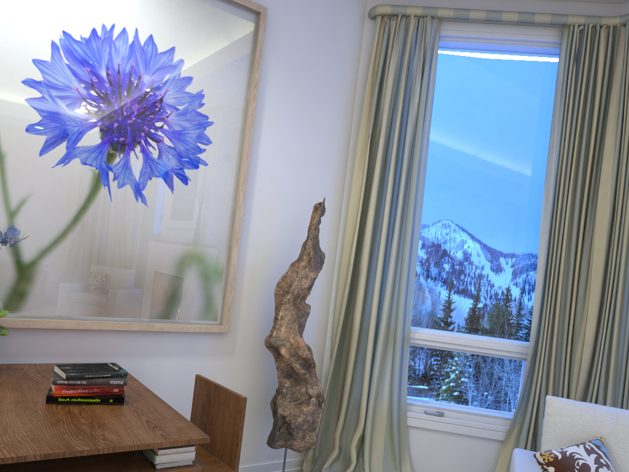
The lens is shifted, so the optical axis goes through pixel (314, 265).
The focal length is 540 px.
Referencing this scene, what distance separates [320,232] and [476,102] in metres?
1.04

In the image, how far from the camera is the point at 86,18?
2022 mm

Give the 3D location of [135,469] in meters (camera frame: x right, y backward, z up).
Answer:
(-0.45, -1.36, -0.51)

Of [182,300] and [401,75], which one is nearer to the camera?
[182,300]

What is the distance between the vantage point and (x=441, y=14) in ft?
8.70

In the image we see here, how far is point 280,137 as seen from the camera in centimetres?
255

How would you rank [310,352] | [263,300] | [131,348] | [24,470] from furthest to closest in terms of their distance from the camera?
[263,300] → [310,352] → [131,348] → [24,470]

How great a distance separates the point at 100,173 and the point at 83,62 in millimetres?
406

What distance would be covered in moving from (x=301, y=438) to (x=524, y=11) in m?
2.30

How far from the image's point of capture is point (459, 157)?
2786 millimetres

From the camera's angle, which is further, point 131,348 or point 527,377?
point 527,377

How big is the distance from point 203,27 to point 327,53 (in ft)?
2.13

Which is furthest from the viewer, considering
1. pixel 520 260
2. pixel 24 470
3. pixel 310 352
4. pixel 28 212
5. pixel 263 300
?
pixel 520 260

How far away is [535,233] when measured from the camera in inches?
107

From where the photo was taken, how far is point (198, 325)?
2.35 metres

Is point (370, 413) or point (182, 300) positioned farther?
point (370, 413)

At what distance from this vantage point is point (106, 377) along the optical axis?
162 centimetres

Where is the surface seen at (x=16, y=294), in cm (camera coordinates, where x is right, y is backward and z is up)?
(-107, -196, -10)

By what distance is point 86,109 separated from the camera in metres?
2.04

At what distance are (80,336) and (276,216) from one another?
39.4 inches

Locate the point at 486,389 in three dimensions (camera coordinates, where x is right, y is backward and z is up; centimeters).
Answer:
(85, -270, -62)

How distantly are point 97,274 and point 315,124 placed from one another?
4.06 feet

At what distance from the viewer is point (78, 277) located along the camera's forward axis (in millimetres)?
2073
